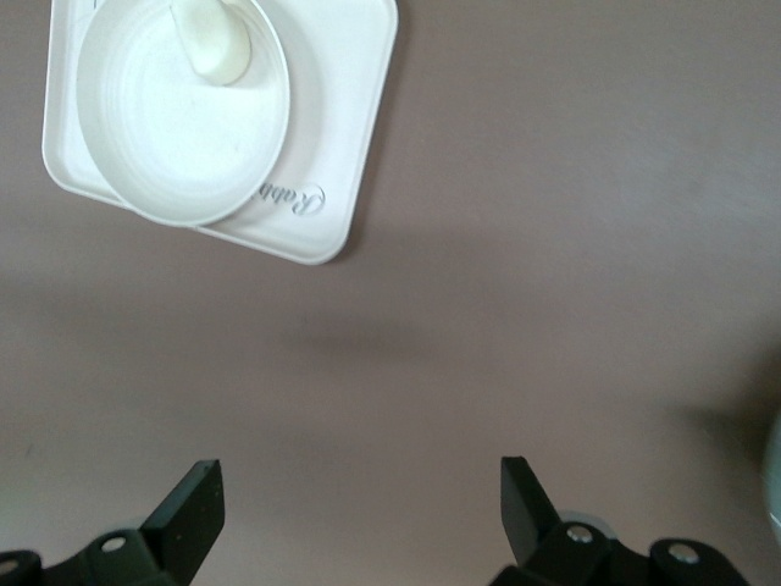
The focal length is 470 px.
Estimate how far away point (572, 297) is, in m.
0.35
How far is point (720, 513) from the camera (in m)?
0.34
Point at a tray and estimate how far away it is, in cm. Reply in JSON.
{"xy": [348, 134], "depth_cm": 36.3}
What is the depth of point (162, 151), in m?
0.40
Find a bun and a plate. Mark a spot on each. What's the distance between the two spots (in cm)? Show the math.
Bun: at (215, 39), depth ≈ 34.0 cm
Plate: at (172, 121), depth ≈ 39.7 cm
Gap in the image plane ≈ 6.9 cm
Depth gap = 39.7 − 34.0 = 5.7 cm
Total distance = √(gap in the image plane² + depth gap²) = √(6.9² + 5.7²) = 8.9 cm
